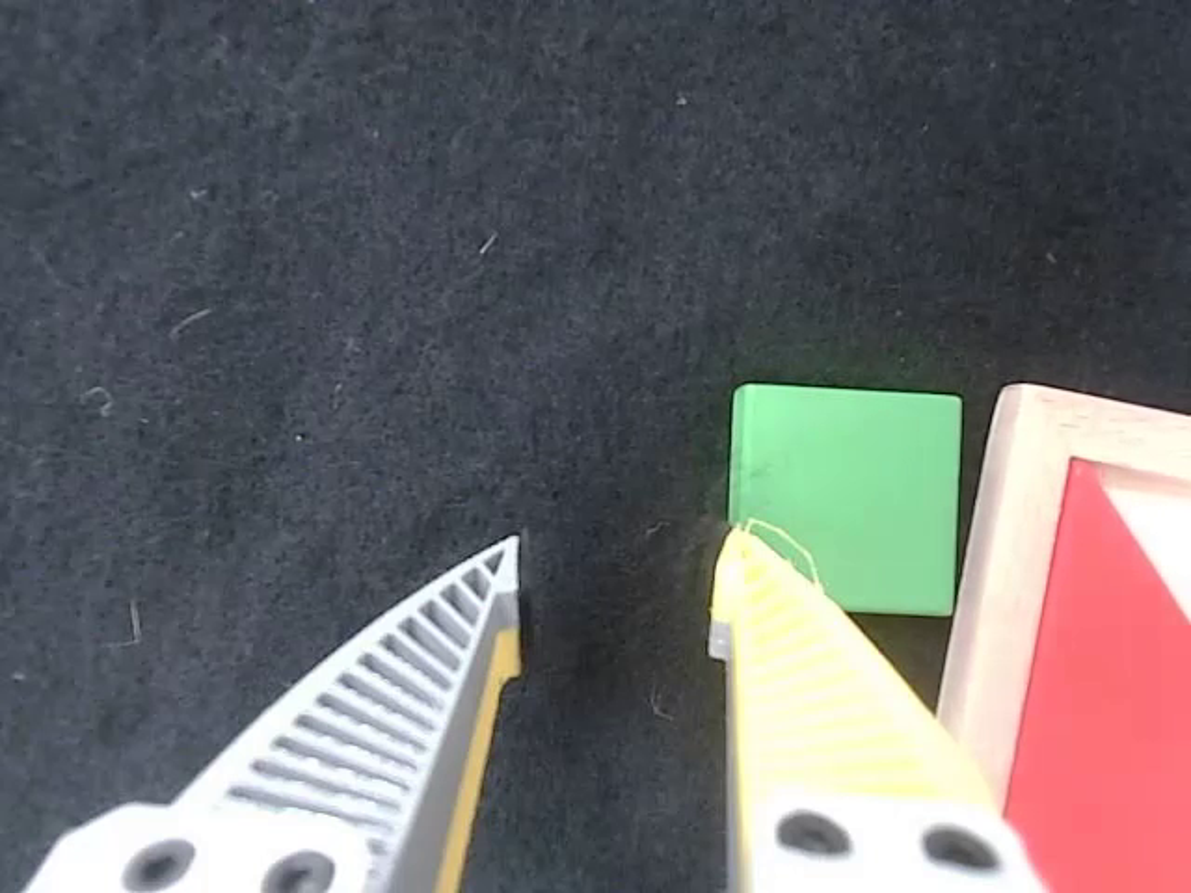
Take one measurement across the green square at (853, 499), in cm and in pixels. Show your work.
Real size ≈ 3.5 cm
Edges: (729, 495), (959, 504)
Size in the image = sqrt((959 - 729)^2 + (504 - 495)^2) = 230 px
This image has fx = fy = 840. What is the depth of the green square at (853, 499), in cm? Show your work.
Distance from the camera = focal length * real size / size in the image = 840 * 3.5 / 230 = 12.8 cm
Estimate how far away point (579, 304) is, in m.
0.138
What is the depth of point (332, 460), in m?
0.137
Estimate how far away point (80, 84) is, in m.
0.138
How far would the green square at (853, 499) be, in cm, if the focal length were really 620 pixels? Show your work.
Distance from the camera = focal length * real size / size in the image = 620 * 3.5 / 230 = 9.4 cm
